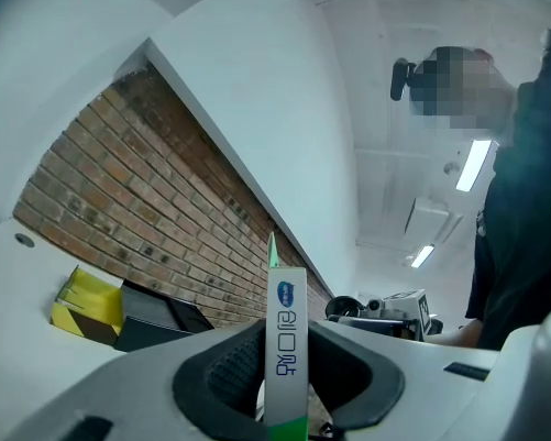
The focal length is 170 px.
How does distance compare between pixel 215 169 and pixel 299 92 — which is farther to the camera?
pixel 299 92

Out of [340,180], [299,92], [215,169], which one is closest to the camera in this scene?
[215,169]

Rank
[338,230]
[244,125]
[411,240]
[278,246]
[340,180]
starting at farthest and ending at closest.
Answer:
[411,240] → [338,230] → [340,180] → [278,246] → [244,125]

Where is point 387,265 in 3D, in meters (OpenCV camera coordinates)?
(3.053, 1.181, 3.870)

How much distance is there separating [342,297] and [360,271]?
4.364 metres

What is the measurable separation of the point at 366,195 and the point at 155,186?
305.3 centimetres

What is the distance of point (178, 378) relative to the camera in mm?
40

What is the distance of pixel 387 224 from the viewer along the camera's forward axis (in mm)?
3021

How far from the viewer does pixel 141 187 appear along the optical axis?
0.536 m

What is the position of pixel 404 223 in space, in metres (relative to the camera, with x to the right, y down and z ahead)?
(2.512, 0.015, 2.757)

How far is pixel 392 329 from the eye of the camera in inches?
6.33

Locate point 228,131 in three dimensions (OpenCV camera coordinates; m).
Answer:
(-0.194, -0.366, 0.640)

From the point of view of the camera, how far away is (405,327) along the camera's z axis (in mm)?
163

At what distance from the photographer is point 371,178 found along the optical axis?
97.10 inches

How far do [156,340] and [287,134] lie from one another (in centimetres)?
107.3

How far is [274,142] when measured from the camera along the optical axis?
87.0 centimetres

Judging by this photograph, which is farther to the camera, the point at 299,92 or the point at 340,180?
the point at 340,180

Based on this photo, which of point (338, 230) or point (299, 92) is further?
point (338, 230)

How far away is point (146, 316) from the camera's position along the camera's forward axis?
290 mm

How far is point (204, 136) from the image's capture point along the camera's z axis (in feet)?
2.324

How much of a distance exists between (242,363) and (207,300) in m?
0.918

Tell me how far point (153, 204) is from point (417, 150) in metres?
2.694

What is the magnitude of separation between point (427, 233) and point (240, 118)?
10.518ft
